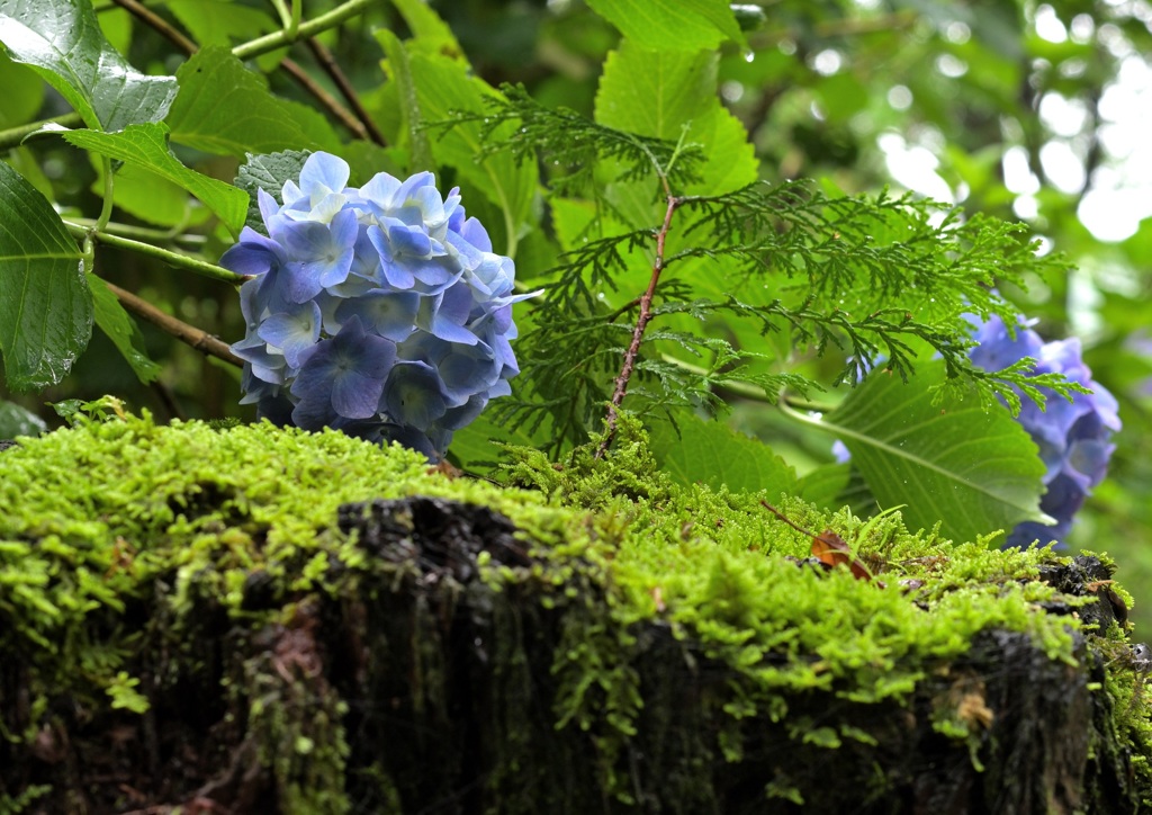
<question>Measure the straight-line distance from the plant stem near (x=639, y=327) to the spot at (x=379, y=296). Give it in centimeters. Roughly is fine.</question>
<answer>roughly 12 cm</answer>
<question>Does the purple hydrangea blossom near (x=372, y=309) appear deeper in the image than the green leaf near (x=939, y=456)? Reply YES or NO.</question>
<answer>NO</answer>
<question>Is the spot at (x=417, y=270) set back farther from the camera than the conifer sprig? Reply YES or NO.</question>
<answer>NO</answer>
